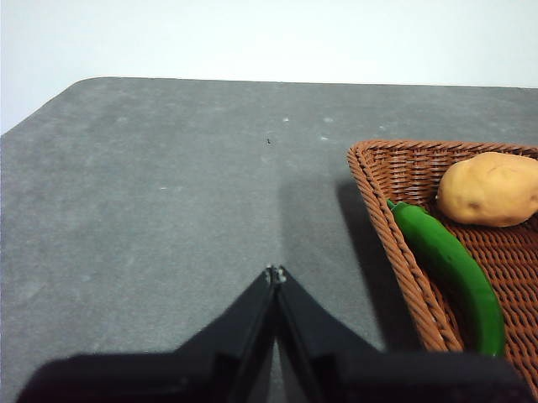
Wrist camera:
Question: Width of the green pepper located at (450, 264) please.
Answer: 1.2 in

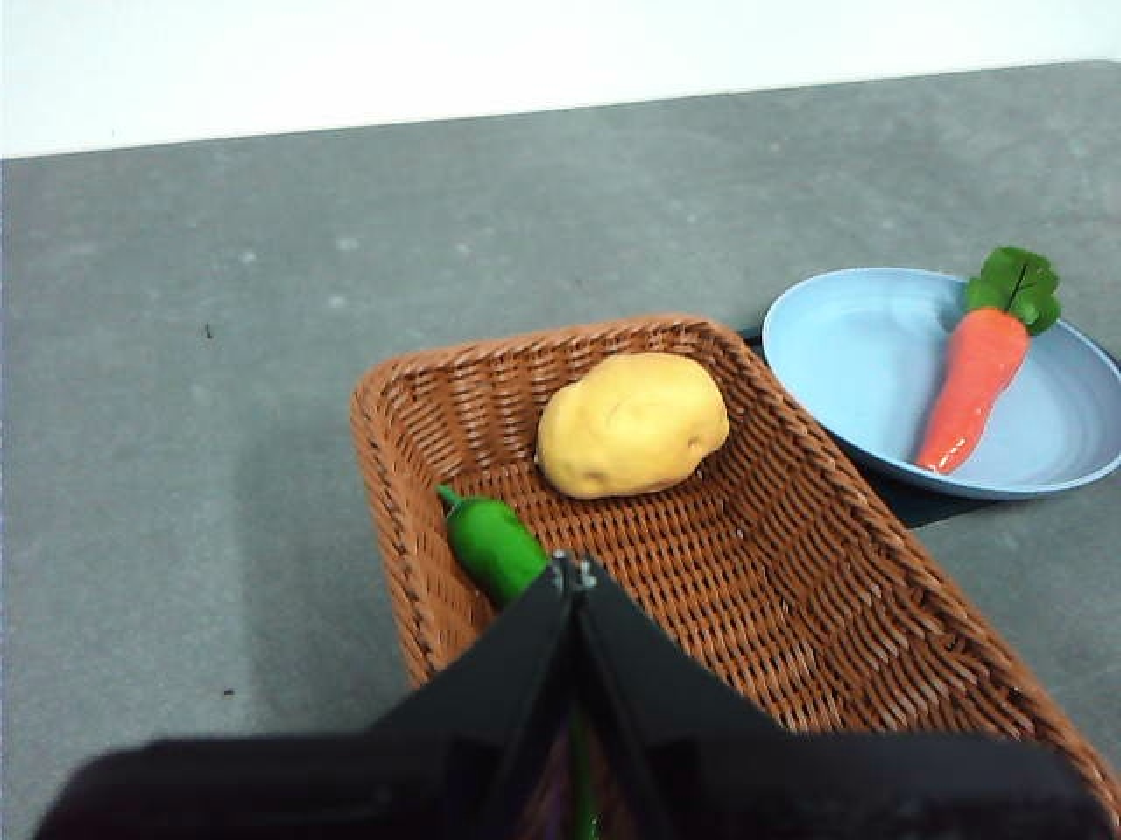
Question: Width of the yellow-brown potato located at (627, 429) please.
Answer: 3.4 in

